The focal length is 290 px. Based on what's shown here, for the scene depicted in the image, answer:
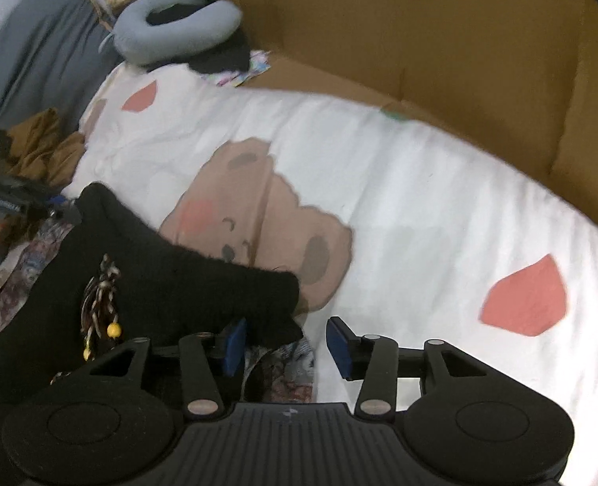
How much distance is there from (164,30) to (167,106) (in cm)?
17.9

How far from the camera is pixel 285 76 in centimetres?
44.2

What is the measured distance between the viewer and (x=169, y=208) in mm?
268

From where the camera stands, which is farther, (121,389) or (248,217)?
(248,217)

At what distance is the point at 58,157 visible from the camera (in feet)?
1.270

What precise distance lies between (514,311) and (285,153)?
231mm

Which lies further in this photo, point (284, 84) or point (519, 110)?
point (284, 84)

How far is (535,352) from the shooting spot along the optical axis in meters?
0.128

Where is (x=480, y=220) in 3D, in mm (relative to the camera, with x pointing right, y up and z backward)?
(133, 18, -187)

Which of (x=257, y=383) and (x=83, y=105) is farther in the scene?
(x=83, y=105)

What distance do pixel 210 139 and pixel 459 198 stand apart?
0.270 m

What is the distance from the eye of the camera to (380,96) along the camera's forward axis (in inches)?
13.65

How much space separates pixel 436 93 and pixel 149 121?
0.398 m

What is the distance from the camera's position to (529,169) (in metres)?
0.210

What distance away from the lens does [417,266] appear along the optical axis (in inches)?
7.13

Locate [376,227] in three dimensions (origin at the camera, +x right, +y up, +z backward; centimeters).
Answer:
(5.5, 1.1, -20.4)

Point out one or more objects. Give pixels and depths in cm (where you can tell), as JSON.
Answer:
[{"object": "white bedsheet", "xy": [413, 201], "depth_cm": 20.8}, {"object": "black knitted garment", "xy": [156, 270]}, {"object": "grey neck pillow", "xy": [177, 29], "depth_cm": 39.1}]

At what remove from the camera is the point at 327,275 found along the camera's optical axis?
0.627ft
